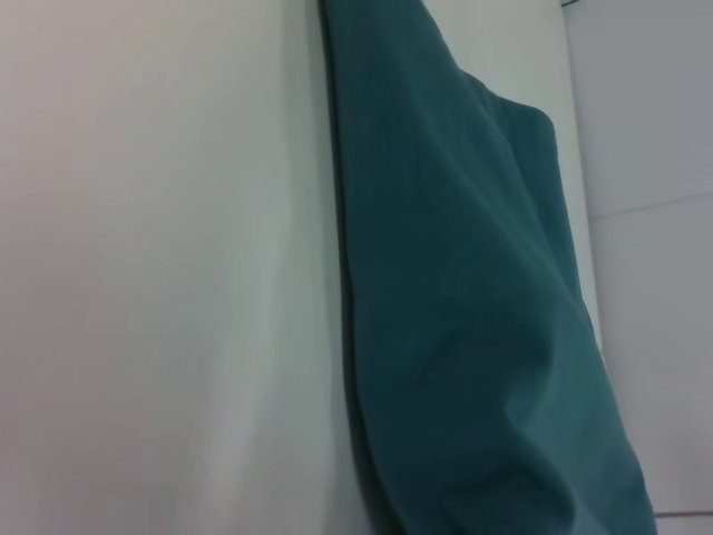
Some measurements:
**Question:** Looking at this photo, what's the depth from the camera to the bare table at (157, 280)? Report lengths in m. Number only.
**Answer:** 0.146

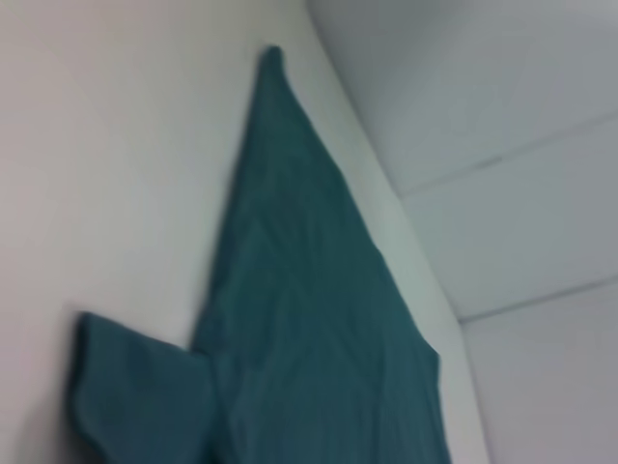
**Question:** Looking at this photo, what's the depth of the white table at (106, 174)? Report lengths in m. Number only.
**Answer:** 0.292

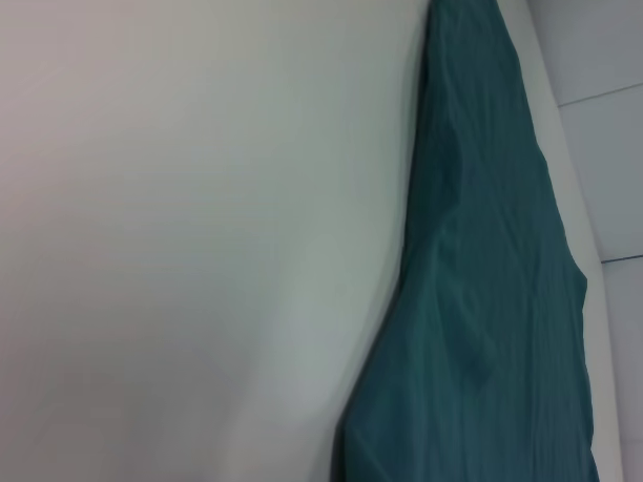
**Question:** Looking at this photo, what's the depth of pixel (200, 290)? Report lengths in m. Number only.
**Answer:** 0.164

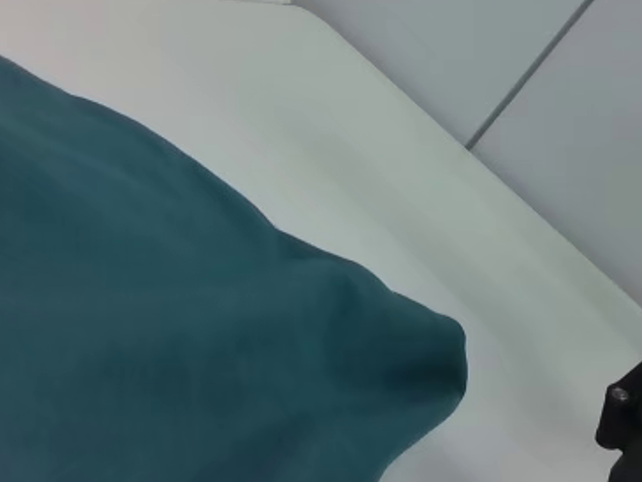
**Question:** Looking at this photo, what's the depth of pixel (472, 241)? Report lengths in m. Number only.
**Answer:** 0.687

